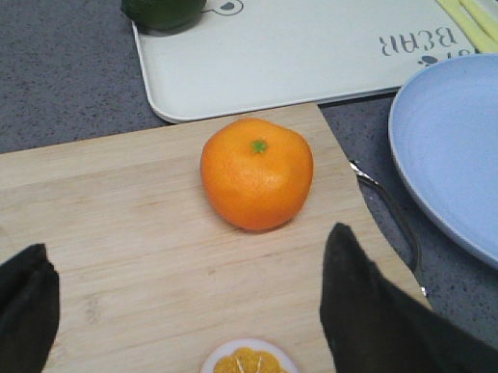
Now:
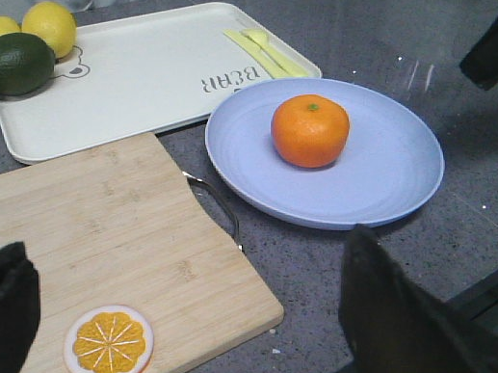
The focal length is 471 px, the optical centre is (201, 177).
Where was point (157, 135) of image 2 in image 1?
[320, 106]
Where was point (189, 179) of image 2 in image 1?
[358, 177]
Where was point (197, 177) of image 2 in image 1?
[367, 175]
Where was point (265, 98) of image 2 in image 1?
[470, 79]
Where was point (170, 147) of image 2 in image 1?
[334, 125]
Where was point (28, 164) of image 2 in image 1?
[169, 122]
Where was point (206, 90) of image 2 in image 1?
[385, 52]
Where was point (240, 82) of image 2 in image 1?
[430, 47]
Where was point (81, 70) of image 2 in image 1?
[233, 6]
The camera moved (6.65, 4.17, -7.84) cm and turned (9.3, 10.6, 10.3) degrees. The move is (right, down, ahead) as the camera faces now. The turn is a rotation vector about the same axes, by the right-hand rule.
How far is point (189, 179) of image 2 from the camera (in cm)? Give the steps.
Match in image 1: (358, 177)
Lens distortion: small
Without the rotation = (358, 177) rotated by (-9.3, -10.6, -10.3) degrees = (271, 233)
Shift in x = 271 - 189 = 82 px
Pixels from centre = 271 - 201 = 70 px
Depth = (focal length * move right - pixels from centre * move ahead) / shift = (471 * 6.65 - 70 * (-7.84)) / 82 = (3132.15 - (-548.8)) / 82 = 3680.95 / 82 = 44.9 cm
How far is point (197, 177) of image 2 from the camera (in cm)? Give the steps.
Match in image 1: (367, 175)
Lens distortion: small
Without the rotation = (367, 175) rotated by (-9.3, -10.6, -10.3) degrees = (279, 229)
Shift in x = 279 - 197 = 82 px
Pixels from centre = 279 - 201 = 78 px
Depth = (focal length * move right - pixels from centre * move ahead) / shift = (471 * 6.65 - 78 * (-7.84)) / 82 = (3132.15 - (-611.52)) / 82 = 3743.67 / 82 = 45.7 cm
